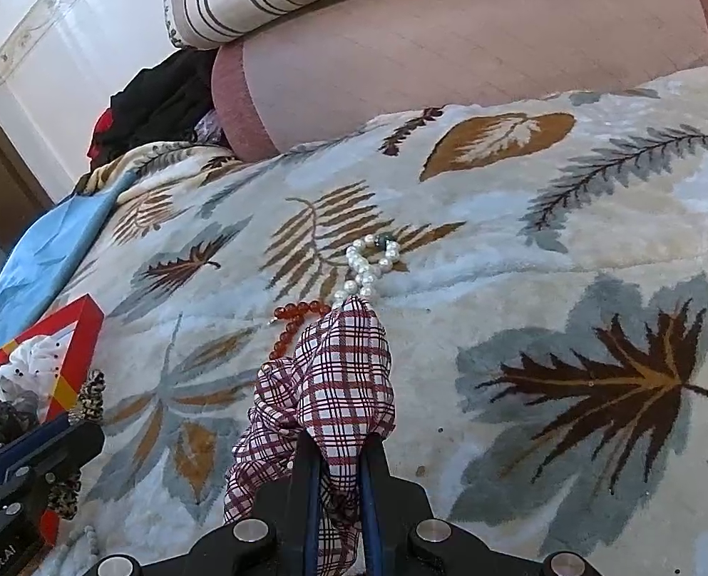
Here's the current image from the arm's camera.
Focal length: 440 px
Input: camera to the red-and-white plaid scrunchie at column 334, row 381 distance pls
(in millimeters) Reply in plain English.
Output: Looking through the camera, the red-and-white plaid scrunchie at column 334, row 381 is about 112 mm away.
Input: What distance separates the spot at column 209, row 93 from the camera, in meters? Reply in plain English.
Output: The spot at column 209, row 93 has a depth from the camera of 0.694 m.
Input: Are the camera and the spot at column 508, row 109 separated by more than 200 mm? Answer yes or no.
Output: Yes
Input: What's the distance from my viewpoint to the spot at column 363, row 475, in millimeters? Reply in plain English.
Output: Along the camera's viewing axis, the spot at column 363, row 475 is 91 mm out.
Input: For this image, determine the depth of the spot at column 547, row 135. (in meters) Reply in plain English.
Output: In camera coordinates, the spot at column 547, row 135 has a depth of 0.352 m.
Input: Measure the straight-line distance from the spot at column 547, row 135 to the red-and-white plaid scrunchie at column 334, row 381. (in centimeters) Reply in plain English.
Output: The actual distance between the spot at column 547, row 135 and the red-and-white plaid scrunchie at column 334, row 381 is close to 34.2 cm.
